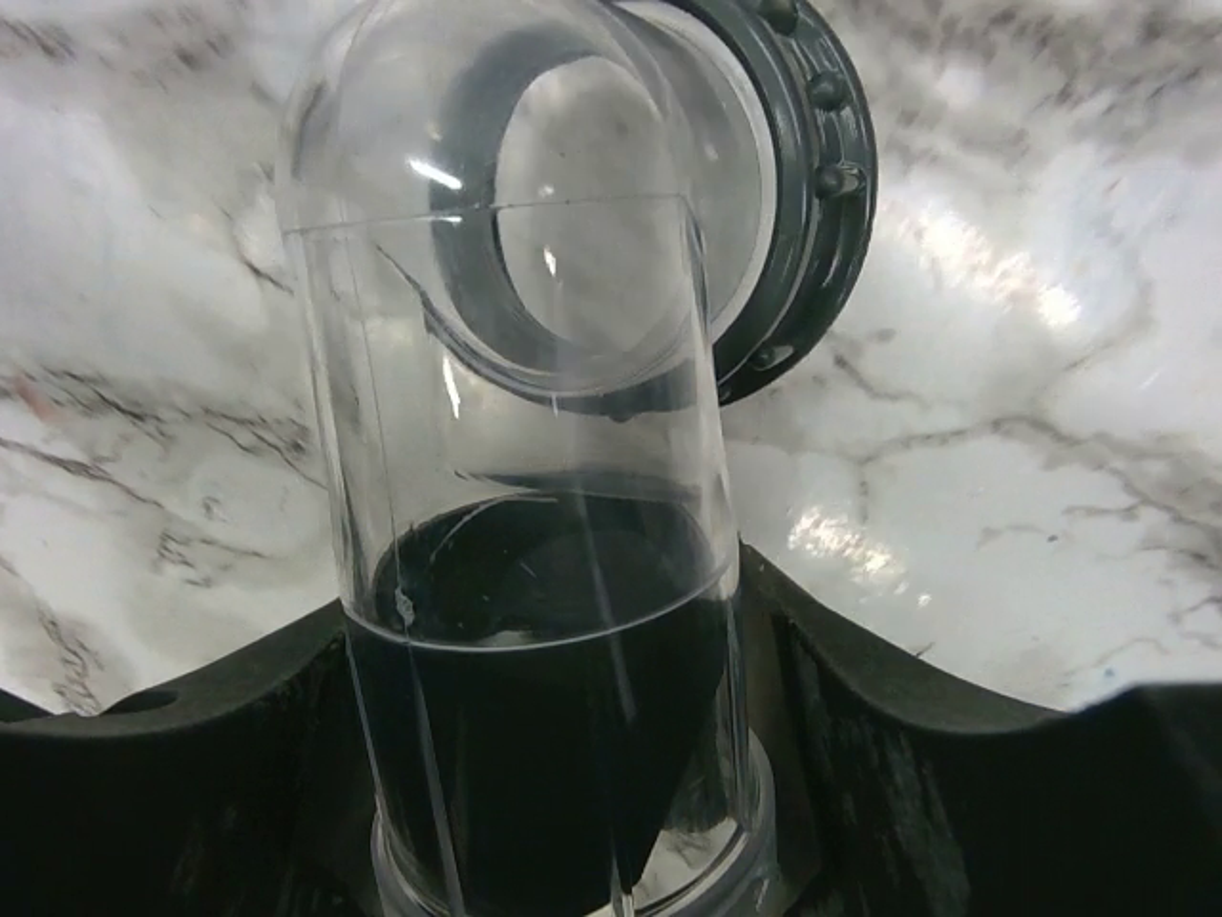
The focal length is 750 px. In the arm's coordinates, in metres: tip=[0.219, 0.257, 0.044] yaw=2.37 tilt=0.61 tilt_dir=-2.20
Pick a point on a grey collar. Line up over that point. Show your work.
Grey collar: at (812, 172)
Spot straight below the gripper: (585, 561)
Gap right in the picture ≈ 0.043 m
Gap up in the picture ≈ 0.074 m
Picture right, in the arm's axes = (cos(yaw), sin(yaw)) = (cos(2.37), sin(2.37)) = (-0.717, 0.697)
Picture up, in the arm's axes = (-sin(yaw), cos(yaw)) = (-0.697, -0.717)
Move = gap right * picture right + gap up * picture up = 0.043 * (-0.717, 0.697) + 0.074 * (-0.697, -0.717) = (-0.082, -0.023) m
Goal = tip + move = (0.219, 0.257) + (-0.082, -0.023) = (0.137, 0.234) m
Length of the move = sqrt((-0.082)^2 + (-0.023)^2) = 0.085 m
Lined up before the move (within 0.02 m)? 0.085 >= 0.02, so no
